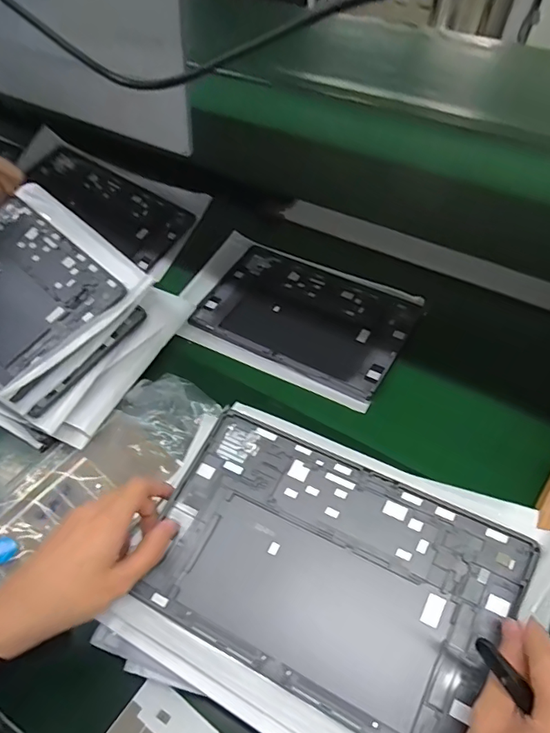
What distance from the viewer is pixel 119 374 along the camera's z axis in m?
0.516

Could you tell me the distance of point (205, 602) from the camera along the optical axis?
1.068 ft

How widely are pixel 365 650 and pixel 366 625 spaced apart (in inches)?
0.63

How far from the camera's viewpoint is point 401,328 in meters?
0.619

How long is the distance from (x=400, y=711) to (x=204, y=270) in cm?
54.3

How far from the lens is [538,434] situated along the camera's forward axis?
1.714ft

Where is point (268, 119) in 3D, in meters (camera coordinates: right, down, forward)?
(-0.022, -0.520, 1.127)

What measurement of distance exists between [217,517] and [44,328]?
0.994ft

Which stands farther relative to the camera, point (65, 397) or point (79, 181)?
point (79, 181)

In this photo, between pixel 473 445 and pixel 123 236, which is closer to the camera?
pixel 473 445

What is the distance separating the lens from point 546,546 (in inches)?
12.93

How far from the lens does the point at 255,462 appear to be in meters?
0.381

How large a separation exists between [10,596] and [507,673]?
1.017 feet

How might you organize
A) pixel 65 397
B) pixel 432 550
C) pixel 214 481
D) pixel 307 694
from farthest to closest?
pixel 65 397
pixel 214 481
pixel 432 550
pixel 307 694

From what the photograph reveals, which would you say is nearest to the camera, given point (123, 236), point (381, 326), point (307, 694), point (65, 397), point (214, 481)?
point (307, 694)

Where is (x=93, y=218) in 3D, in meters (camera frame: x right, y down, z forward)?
(-0.270, -0.213, 0.724)

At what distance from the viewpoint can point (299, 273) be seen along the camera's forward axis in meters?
0.684

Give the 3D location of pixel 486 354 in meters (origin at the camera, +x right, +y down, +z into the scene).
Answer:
(0.246, -0.009, 0.593)

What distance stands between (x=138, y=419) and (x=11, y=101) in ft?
2.658

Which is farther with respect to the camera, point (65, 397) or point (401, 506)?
point (65, 397)

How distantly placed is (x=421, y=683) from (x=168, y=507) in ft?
0.707

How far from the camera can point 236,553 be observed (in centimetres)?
34.4

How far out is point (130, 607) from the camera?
12.61 inches
